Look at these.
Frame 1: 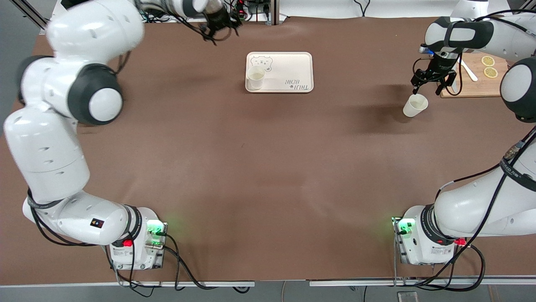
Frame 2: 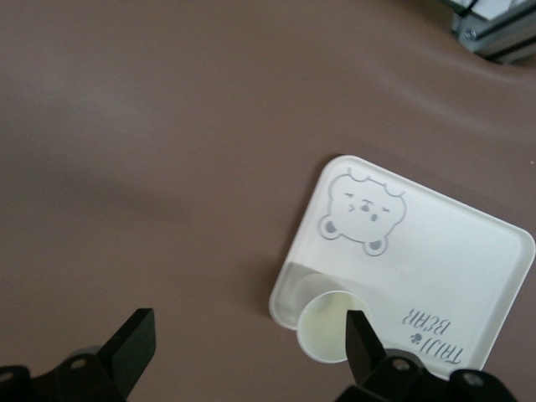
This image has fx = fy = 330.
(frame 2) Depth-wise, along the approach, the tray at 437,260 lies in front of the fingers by 248 millimeters.
